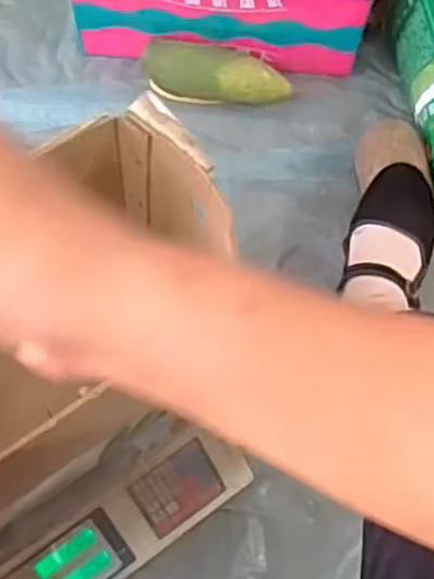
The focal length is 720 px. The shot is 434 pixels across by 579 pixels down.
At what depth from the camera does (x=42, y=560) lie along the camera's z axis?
0.643 metres

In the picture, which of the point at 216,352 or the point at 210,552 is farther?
the point at 210,552

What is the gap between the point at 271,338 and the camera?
0.193m

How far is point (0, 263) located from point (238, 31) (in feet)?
2.429

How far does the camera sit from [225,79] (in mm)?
840

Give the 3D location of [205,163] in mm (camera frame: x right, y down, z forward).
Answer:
(-7, -78, 446)

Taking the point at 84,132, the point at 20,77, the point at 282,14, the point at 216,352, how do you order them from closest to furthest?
the point at 216,352 < the point at 84,132 < the point at 282,14 < the point at 20,77

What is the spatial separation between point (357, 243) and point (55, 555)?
0.409m

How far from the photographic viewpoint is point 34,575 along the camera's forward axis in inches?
25.34

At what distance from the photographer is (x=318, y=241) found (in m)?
0.810

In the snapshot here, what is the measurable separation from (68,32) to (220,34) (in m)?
0.206

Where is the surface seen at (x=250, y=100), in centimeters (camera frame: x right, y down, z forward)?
(3.9, -22.3, 84.3)

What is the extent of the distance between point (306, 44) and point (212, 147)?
167 millimetres

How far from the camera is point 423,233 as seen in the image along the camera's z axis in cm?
75.4

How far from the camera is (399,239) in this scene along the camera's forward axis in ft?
2.379

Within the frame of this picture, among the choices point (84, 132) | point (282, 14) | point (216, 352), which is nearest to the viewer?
point (216, 352)

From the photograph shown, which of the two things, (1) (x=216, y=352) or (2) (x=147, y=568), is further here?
(2) (x=147, y=568)

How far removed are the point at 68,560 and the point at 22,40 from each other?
2.042 feet

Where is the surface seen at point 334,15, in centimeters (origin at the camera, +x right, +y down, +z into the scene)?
(13.3, -30.8, 80.2)

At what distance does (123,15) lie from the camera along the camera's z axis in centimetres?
83.6

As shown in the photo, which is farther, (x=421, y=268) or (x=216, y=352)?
(x=421, y=268)

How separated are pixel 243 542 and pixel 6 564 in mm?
216

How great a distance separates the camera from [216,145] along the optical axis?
866 millimetres
